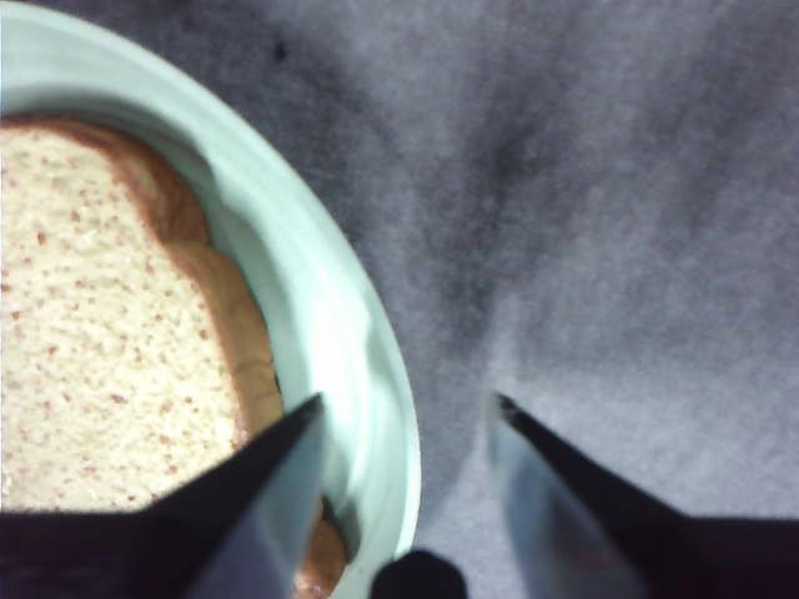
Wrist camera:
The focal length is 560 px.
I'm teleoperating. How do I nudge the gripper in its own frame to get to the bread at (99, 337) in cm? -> 8.0 cm to the left, 1.0 cm up, 1.8 cm forward
